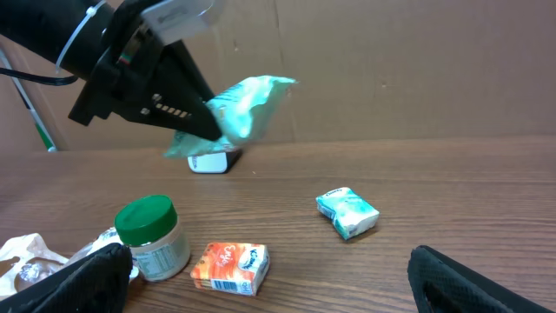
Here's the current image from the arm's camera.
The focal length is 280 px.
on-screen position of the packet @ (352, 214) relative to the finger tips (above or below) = Above.
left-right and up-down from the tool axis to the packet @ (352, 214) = 93mm to the right, 139mm down.
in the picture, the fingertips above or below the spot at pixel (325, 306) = Above.
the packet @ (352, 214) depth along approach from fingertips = 215mm.
